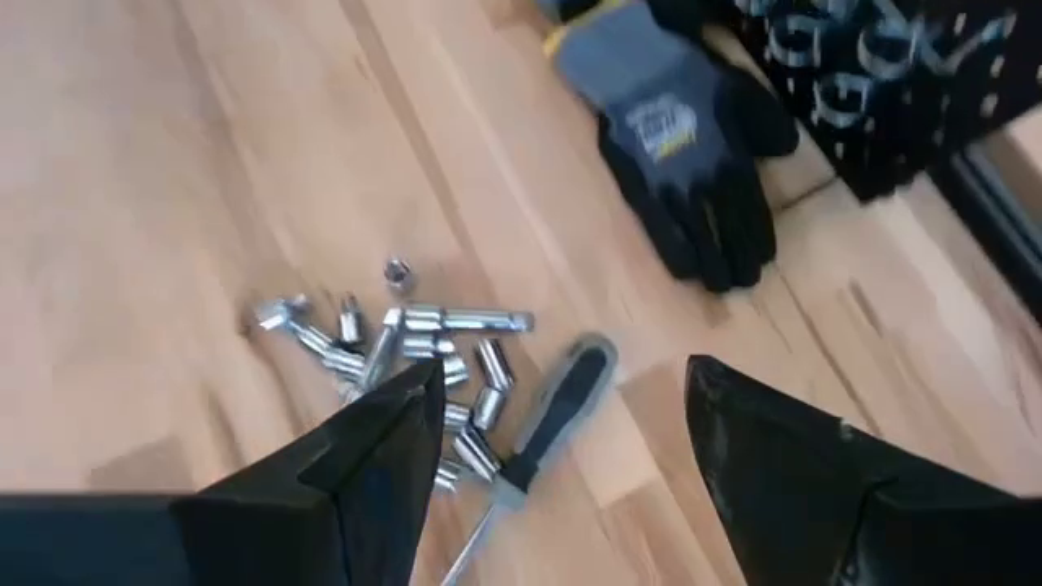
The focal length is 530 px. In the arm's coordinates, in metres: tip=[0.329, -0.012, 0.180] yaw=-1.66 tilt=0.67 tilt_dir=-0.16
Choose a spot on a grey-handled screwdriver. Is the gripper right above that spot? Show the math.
Grey-handled screwdriver: pixel (546, 414)
Going straight down, the gripper lands at: (521, 425)
Error right in the picture ≈ 0.013 m
Error up in the picture ≈ 0.006 m
Picture right, in the arm's axes = (cos(yaw), sin(yaw)) = (cos(-1.66), sin(-1.66)) = (-0.089, -0.996)
Picture up, in the arm's axes = (-sin(yaw), cos(yaw)) = (0.996, -0.089)
Move = error right × picture right + error up × picture up = 0.013 × (-0.089, -0.996) + 0.006 × (0.996, -0.089) = (0.005, -0.013) m
New position = tip + move = (0.329, -0.012) + (0.005, -0.013) = (0.334, -0.025) m
Distance to move = √(0.005² + (-0.013)²) = 0.014 m
Lined up (within 0.02 m)? 0.014 < 0.02, so yes
